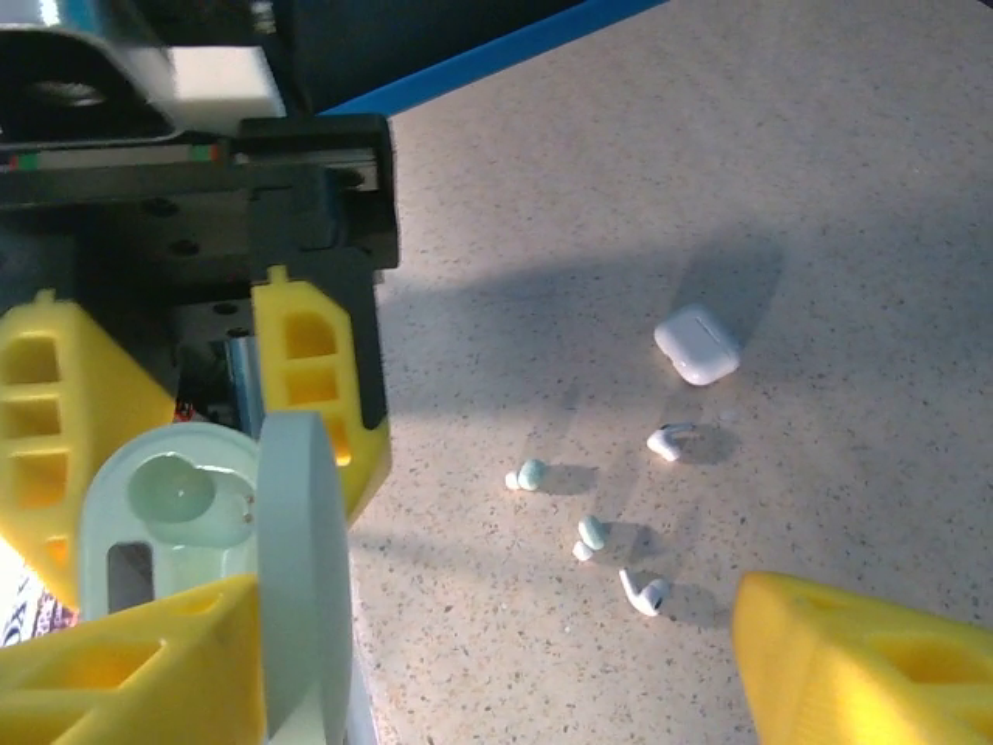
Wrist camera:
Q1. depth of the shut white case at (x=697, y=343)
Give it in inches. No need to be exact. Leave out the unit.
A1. 16

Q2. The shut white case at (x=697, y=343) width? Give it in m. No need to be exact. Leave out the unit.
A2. 0.06

